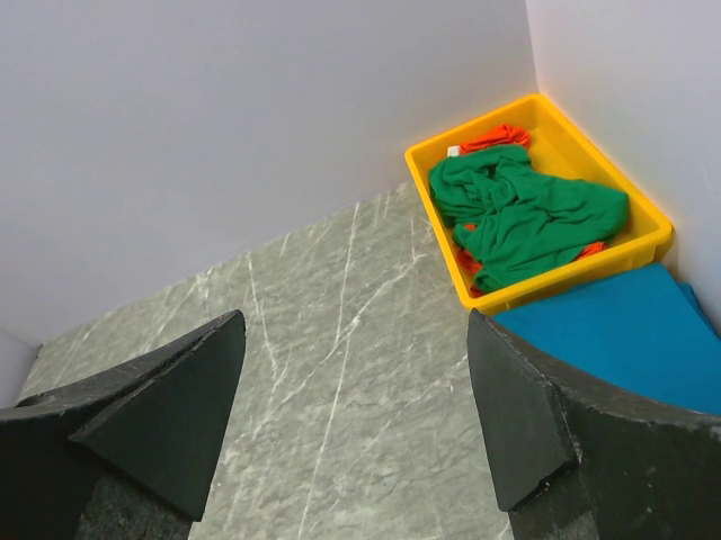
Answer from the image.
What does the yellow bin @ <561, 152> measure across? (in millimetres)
Around 245 millimetres.
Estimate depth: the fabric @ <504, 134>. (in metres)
Around 0.748 metres.
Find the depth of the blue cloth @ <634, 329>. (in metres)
Around 0.472 metres.
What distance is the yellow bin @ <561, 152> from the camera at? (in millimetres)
Around 700 millimetres.
